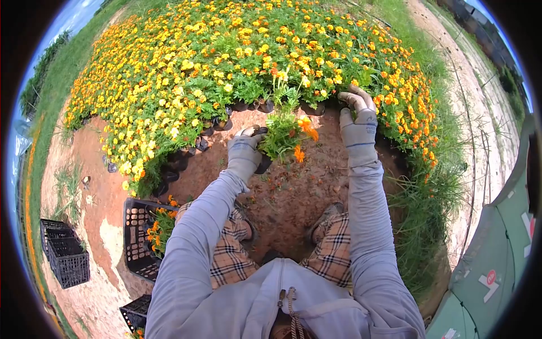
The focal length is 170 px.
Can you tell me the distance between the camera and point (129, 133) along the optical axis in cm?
63.6

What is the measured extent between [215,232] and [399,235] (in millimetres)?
1015

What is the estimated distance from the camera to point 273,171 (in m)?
0.856

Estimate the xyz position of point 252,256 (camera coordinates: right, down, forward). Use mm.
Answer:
(-110, 410, 802)

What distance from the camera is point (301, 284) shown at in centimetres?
26.5

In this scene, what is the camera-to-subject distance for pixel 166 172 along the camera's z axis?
811 mm

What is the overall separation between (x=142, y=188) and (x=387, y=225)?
0.913m

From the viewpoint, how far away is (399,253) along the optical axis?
71.4cm

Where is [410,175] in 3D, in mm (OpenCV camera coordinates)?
(784, 9, 780)

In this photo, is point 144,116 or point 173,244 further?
point 144,116

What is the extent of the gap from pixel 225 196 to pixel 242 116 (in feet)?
2.176

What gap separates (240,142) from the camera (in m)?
0.402

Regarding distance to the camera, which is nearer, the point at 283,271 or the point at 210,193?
the point at 283,271

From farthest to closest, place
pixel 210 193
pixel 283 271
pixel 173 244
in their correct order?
pixel 210 193 → pixel 283 271 → pixel 173 244

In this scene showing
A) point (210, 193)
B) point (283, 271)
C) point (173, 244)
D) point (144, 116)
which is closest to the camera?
point (173, 244)

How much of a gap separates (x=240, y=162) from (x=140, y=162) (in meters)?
0.560

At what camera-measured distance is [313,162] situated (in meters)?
0.866

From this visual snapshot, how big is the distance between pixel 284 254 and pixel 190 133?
717 mm

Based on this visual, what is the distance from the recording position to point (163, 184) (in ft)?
2.636

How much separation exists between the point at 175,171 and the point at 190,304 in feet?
2.686

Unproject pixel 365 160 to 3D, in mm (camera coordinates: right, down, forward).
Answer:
(157, -24, 270)

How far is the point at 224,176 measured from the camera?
0.370 m
